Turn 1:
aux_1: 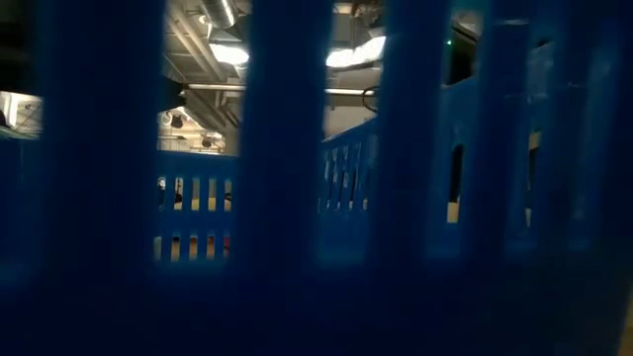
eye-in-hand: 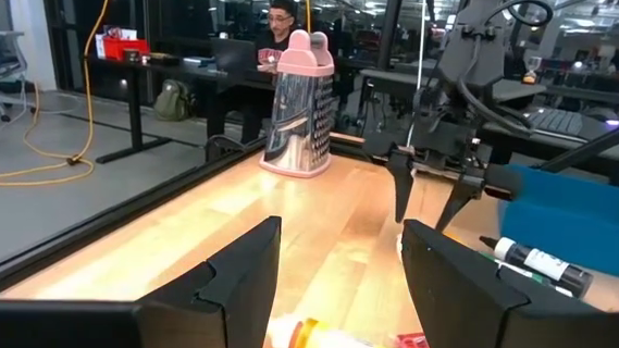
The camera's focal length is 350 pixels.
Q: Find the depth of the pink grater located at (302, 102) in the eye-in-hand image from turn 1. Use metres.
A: ~0.60 m
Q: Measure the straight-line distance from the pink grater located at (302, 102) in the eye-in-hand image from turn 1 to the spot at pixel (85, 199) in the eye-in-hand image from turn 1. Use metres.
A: ~1.95 m
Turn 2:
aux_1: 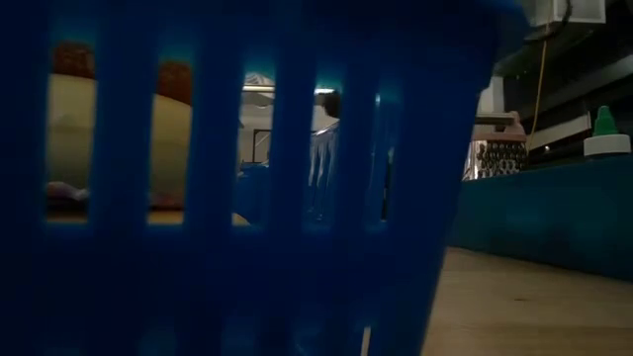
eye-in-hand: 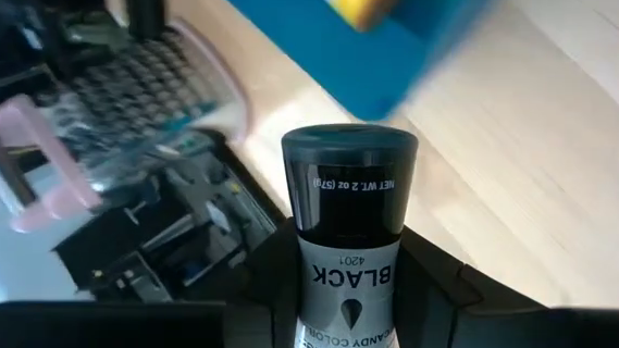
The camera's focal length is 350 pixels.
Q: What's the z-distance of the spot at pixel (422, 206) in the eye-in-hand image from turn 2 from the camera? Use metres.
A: ~0.28 m
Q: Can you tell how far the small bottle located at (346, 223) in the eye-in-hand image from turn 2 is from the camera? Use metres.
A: ~0.08 m
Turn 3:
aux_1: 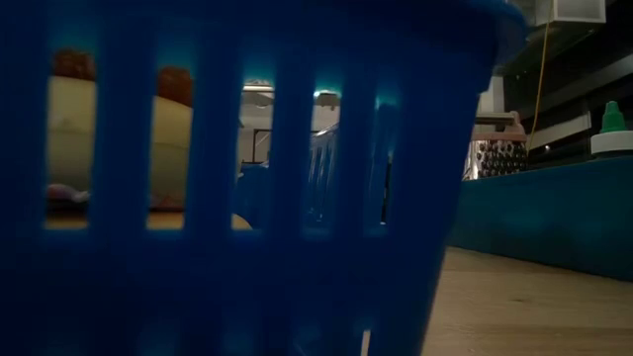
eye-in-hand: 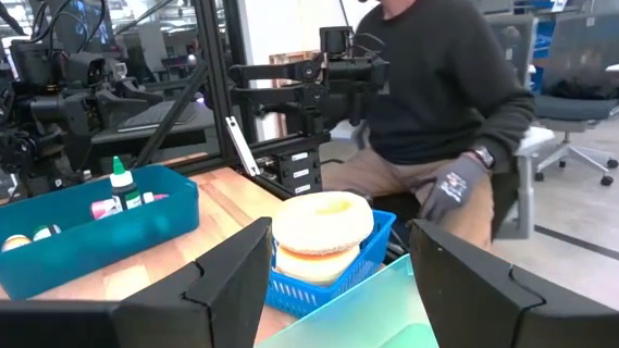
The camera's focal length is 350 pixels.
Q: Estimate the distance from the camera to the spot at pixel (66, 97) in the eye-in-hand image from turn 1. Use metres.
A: ~4.12 m
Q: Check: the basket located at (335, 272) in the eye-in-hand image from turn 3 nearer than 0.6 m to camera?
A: Yes
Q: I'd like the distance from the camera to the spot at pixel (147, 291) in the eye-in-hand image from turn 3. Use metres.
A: ~0.06 m
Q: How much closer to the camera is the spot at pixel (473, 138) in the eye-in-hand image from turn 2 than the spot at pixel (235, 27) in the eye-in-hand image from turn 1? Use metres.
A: 3.46 m
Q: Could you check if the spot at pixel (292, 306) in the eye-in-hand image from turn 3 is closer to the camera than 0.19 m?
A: No
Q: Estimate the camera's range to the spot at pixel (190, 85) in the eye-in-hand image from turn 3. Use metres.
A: ~0.73 m
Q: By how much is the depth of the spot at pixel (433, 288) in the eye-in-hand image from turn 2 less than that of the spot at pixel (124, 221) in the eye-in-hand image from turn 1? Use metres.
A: 0.37 m
